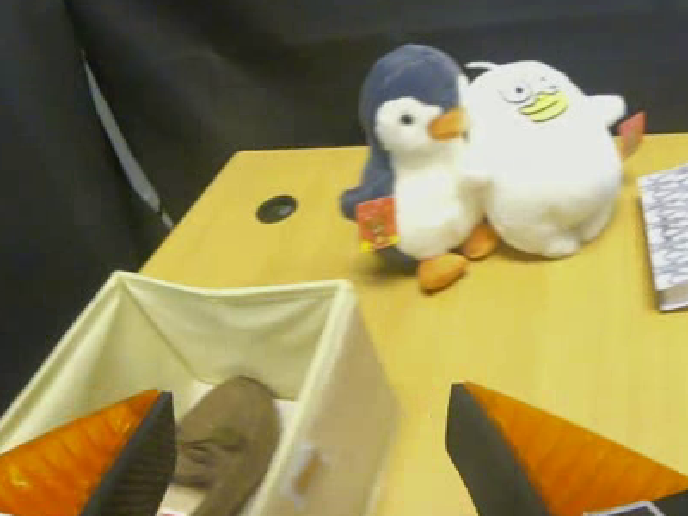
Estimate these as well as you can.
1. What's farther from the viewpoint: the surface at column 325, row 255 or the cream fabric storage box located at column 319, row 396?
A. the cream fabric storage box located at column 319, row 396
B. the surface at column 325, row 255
B
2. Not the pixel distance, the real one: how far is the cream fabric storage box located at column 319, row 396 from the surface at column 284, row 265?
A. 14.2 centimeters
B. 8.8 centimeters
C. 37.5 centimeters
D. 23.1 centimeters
C
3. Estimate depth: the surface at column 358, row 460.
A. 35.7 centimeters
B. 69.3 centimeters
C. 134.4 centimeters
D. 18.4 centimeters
A
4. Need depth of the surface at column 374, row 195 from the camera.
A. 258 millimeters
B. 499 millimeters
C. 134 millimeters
B
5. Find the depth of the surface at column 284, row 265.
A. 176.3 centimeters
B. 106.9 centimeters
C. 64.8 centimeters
C
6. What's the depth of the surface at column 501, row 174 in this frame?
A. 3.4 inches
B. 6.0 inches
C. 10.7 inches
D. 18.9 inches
D
